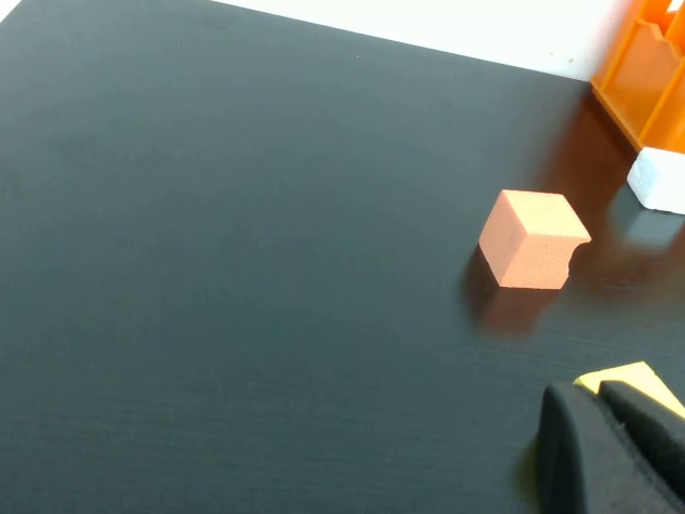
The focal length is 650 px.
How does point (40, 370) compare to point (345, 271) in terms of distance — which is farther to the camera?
point (345, 271)

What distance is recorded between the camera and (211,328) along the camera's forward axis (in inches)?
10.98

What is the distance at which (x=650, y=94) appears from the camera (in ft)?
1.644

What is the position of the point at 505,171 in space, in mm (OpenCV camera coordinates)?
(109, -57, 440)

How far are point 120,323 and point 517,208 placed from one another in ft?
0.655

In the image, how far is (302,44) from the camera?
52.1cm

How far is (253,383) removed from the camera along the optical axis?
0.262 m

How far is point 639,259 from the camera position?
0.394 m

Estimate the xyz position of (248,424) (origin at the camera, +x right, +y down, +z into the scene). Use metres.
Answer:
(-0.036, 0.064, 0.247)

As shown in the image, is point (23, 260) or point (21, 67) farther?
point (21, 67)

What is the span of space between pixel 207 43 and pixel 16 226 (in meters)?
0.238

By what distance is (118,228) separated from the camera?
31.3cm

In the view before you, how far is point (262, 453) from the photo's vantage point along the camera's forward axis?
0.239 meters

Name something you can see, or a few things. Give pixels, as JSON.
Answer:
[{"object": "yellow cube", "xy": [641, 380]}]

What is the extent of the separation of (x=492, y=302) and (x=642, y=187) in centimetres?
18.6

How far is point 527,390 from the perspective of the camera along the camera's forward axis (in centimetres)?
29.3

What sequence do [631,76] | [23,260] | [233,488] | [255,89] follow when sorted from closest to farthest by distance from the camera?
[233,488], [23,260], [255,89], [631,76]

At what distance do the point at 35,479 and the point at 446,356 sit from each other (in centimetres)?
17.2
